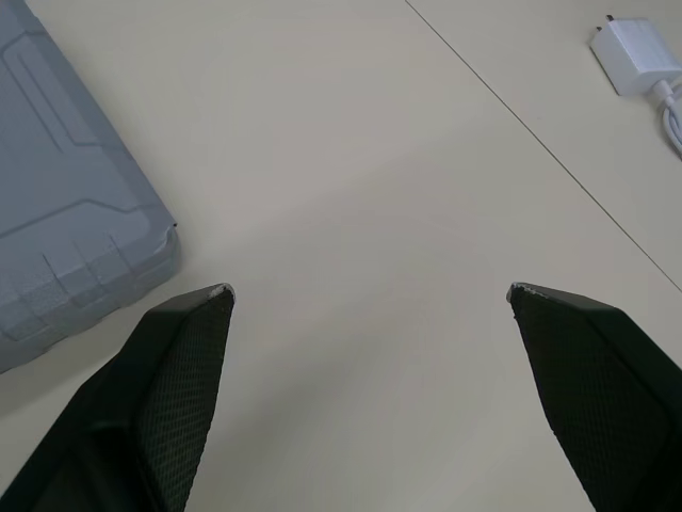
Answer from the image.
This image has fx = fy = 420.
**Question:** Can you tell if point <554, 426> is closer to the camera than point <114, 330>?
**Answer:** yes

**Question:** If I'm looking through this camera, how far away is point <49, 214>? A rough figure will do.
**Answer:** 19cm

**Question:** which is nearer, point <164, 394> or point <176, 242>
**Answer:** point <164, 394>

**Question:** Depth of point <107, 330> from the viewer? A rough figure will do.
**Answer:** 21cm

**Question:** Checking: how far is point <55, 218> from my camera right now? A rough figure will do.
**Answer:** 19cm

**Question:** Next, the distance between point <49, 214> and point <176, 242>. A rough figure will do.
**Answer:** 6cm

